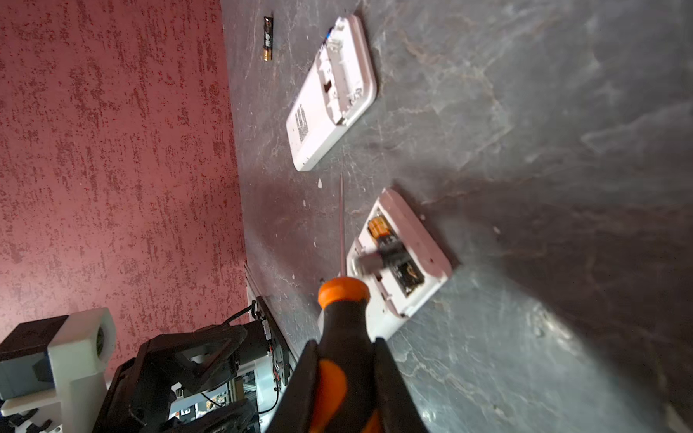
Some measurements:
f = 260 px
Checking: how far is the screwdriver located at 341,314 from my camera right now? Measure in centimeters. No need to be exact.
9
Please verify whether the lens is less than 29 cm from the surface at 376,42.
Yes.
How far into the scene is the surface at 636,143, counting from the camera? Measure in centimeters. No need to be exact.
7
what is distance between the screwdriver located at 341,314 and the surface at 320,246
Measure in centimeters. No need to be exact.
17
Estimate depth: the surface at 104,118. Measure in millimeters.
573
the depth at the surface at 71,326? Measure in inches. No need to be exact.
6
